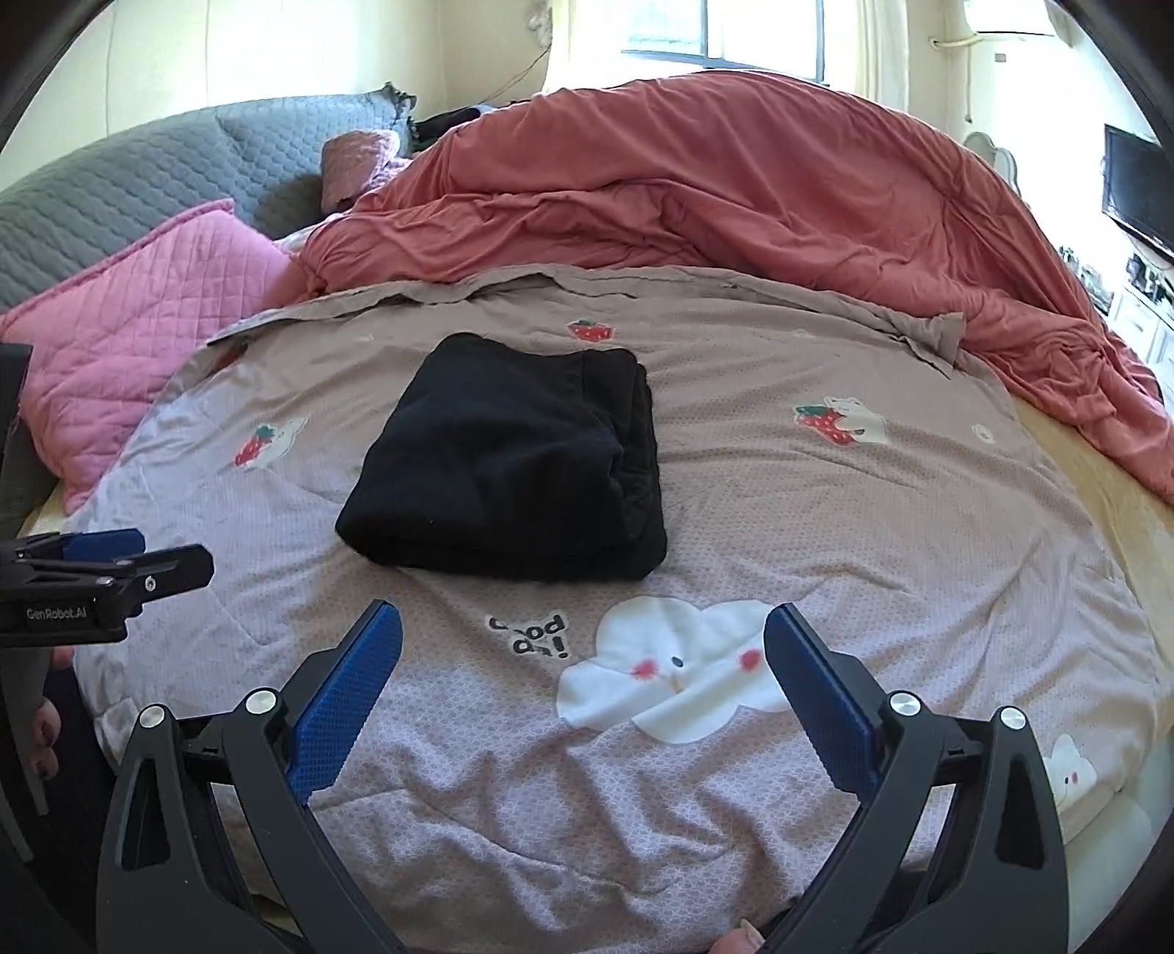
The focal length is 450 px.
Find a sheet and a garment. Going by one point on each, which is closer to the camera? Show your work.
Sheet: pixel (544, 783), depth ≈ 17.4 cm
Garment: pixel (511, 465), depth ≈ 26.3 cm
Depths: 17.4 < 26.3
Closer to the camera: sheet
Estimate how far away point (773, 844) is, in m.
0.133
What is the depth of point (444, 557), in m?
0.259
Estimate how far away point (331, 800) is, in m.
0.155
